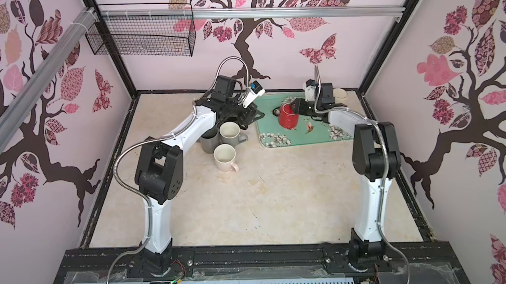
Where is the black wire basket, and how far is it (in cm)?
(174, 34), 81.3 cm
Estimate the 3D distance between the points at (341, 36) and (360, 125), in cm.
61.1
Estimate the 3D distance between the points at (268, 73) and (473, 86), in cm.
75.0
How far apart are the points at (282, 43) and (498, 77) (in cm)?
69.6
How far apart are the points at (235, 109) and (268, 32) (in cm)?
44.4
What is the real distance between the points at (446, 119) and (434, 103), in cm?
6.9
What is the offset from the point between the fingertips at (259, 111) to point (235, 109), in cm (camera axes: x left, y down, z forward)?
8.9, -0.7, -11.1
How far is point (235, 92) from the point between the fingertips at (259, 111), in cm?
16.9
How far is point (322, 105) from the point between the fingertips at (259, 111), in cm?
22.3
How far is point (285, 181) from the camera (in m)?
0.934
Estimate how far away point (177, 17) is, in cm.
93.3
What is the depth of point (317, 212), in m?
0.862
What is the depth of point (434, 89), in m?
0.837
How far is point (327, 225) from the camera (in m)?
0.830
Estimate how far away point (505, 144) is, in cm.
61.9
